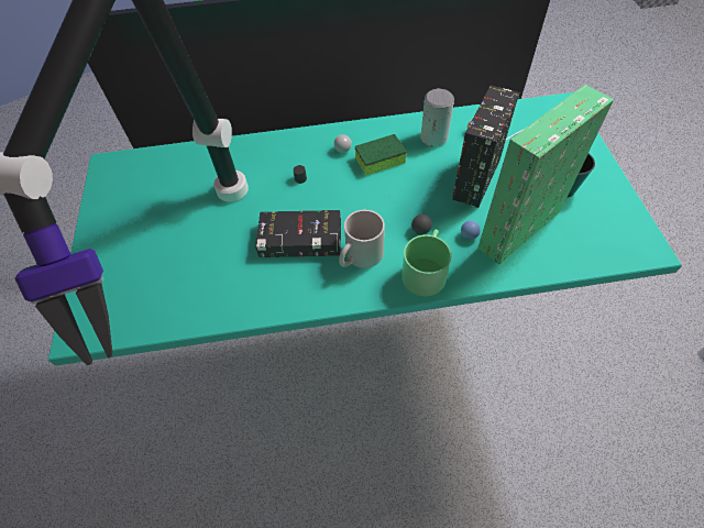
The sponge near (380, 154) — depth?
1.136 m
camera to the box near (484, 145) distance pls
0.946 m
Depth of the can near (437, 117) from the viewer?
1.118 m
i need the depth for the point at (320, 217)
1.037 m
